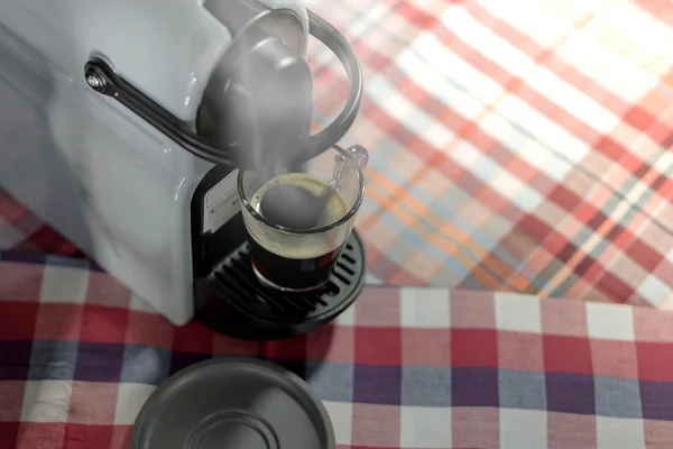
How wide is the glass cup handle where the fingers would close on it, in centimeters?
1.6 centimeters
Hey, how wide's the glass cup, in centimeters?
6.6 centimeters
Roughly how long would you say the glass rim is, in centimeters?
6.0 centimeters
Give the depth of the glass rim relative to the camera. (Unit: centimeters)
71.3 centimeters
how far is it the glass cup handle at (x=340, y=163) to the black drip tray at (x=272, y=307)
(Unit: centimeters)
8.6 centimeters
